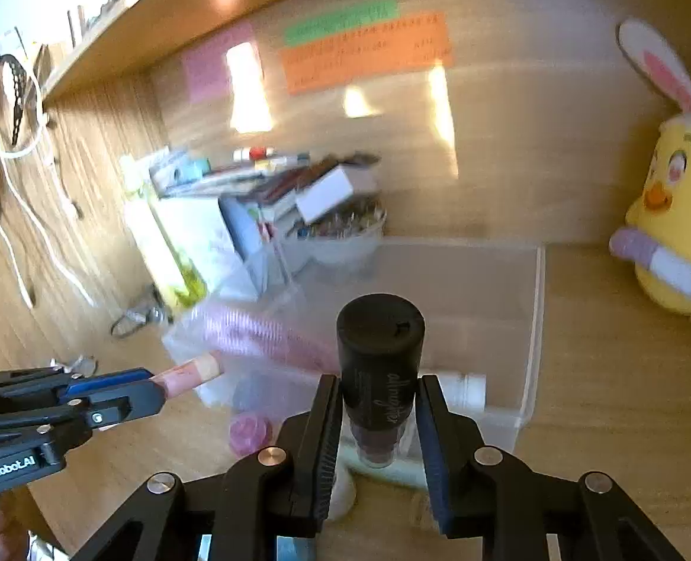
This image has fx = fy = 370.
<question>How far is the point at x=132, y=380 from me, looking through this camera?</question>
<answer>The depth is 171 millimeters.</answer>
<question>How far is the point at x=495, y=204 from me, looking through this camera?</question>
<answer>The depth is 390 millimeters.</answer>
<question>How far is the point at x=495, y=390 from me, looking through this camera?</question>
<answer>The depth is 236 millimeters.</answer>
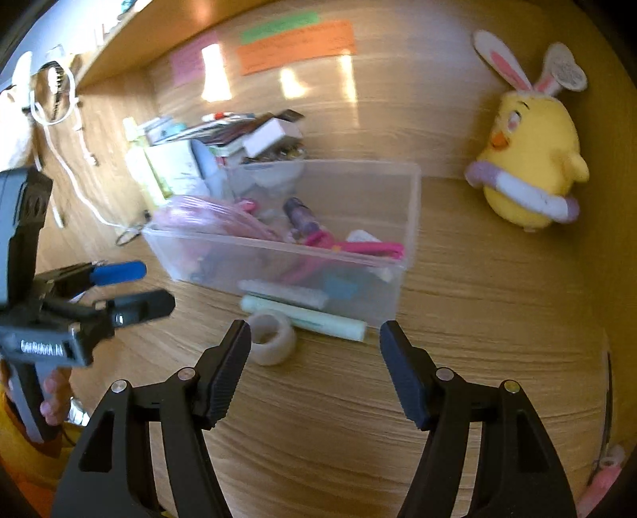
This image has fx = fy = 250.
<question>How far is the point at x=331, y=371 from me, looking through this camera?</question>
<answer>The depth is 162 millimeters.</answer>
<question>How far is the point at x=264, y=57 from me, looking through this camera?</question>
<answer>The depth is 301 millimeters.</answer>
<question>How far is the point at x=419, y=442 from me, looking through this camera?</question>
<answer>The depth is 111 millimeters.</answer>
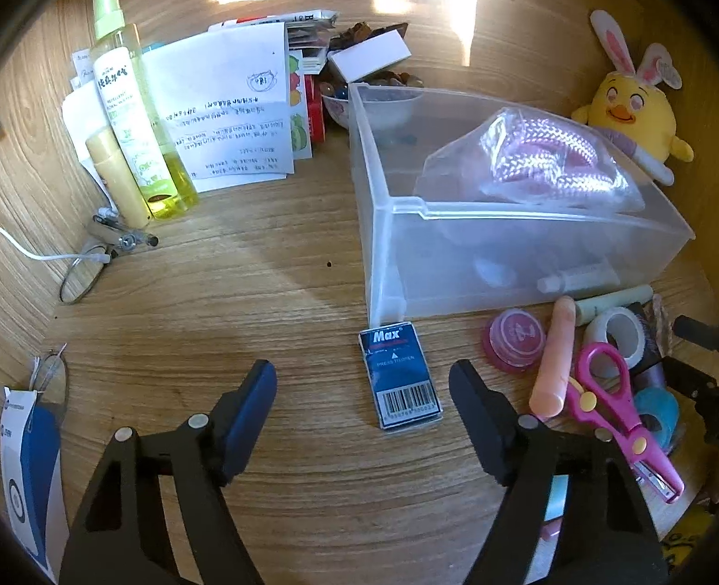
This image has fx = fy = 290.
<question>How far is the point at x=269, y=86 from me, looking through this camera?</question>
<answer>The depth is 152 millimeters.</answer>
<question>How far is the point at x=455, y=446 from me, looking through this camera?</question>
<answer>The depth is 108 millimeters.</answer>
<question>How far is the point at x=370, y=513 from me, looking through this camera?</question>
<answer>The depth is 92 millimeters.</answer>
